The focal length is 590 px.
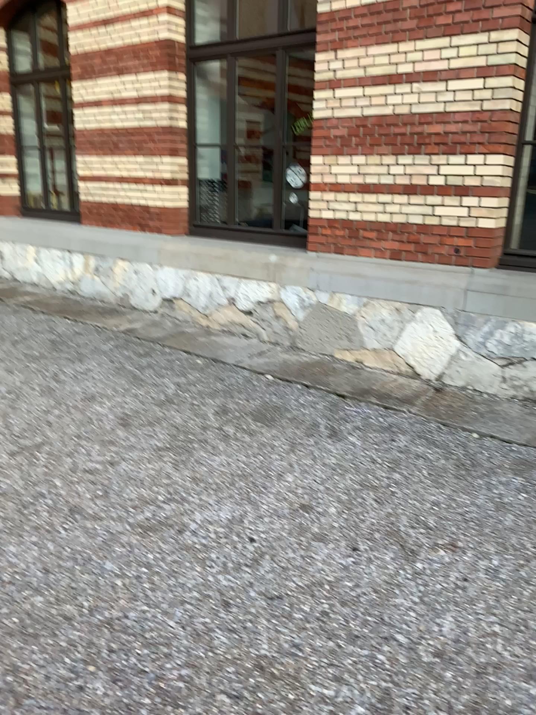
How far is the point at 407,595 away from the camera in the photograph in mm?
2270

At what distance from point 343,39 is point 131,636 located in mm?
4327

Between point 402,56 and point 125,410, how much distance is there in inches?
125

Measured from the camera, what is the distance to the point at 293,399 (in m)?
4.13

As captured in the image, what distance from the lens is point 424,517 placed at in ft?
9.13

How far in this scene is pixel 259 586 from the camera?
2295 millimetres

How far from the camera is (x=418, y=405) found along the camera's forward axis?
13.3 feet

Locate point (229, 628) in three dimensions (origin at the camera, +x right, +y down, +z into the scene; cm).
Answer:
(-13, 98, 209)

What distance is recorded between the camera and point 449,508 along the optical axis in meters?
2.86

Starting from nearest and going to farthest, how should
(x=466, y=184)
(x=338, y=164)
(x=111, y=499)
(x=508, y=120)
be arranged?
(x=111, y=499) < (x=508, y=120) < (x=466, y=184) < (x=338, y=164)

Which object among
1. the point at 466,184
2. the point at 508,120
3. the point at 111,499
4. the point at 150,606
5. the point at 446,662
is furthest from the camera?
the point at 466,184

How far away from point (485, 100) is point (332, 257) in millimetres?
1610

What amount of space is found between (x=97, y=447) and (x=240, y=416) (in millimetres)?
931

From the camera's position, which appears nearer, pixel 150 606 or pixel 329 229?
pixel 150 606

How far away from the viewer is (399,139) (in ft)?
14.4

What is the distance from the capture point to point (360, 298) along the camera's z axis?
4.78 meters

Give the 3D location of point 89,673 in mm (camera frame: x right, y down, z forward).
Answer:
(-567, 1032, 1889)

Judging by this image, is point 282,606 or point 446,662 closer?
point 446,662

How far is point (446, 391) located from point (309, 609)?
243 cm

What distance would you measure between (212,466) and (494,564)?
1463mm

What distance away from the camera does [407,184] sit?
4.45m

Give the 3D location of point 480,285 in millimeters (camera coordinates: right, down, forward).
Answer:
(1501, -455, 4164)

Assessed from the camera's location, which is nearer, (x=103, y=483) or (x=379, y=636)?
(x=379, y=636)
